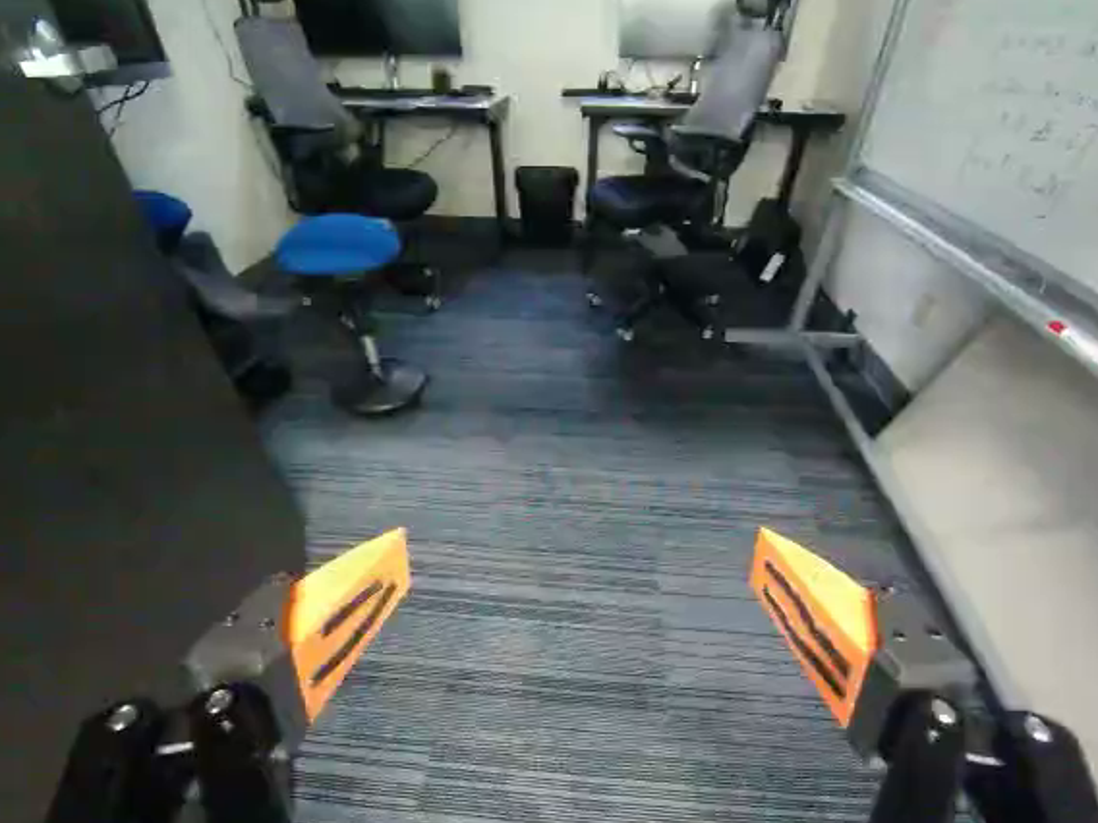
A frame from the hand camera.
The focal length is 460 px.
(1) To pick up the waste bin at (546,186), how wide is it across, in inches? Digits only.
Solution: 12.0
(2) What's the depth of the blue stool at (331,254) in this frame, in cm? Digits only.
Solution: 123.2
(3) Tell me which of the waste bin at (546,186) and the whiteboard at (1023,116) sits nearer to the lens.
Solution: whiteboard
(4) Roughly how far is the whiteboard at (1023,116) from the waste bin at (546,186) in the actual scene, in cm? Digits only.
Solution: 219.7
